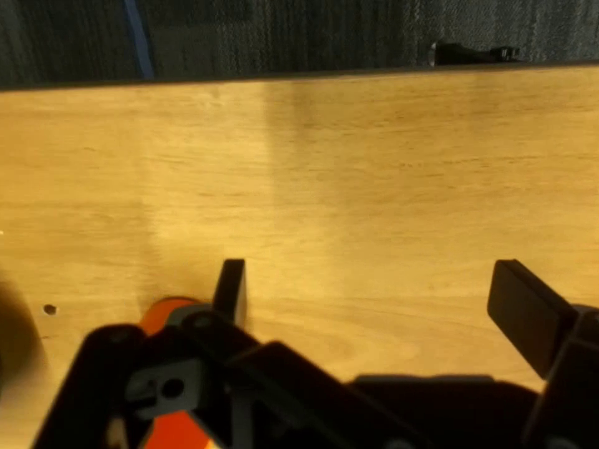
At what distance from the camera does the spot at 281,70 appear?

41.2 inches.

Estimate how far from the lens the spot at 122,274 is.

12.3 inches.

For the spot at 349,112 and the spot at 301,424, how much farther from the camera is the first?

7.3 inches.

Find which of the spot at 295,92 and the spot at 288,337 lies farther from the camera.

The spot at 288,337.

